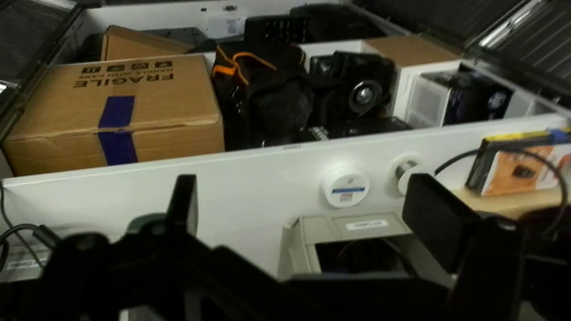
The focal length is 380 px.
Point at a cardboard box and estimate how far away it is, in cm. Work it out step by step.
Location: (119, 111)
Edge pixels: (17, 123), (215, 100)
Size in pixels = √((215 − 17)² + (123 − 100)²) = 199 px
Actual size ≈ 31.1 cm
Distance from the camera = focal length × actual size ÷ size in pixels = 380 × 31.1 ÷ 199 = 59.4 cm
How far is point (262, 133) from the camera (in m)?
0.689
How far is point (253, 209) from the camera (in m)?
0.569
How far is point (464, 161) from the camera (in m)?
0.576
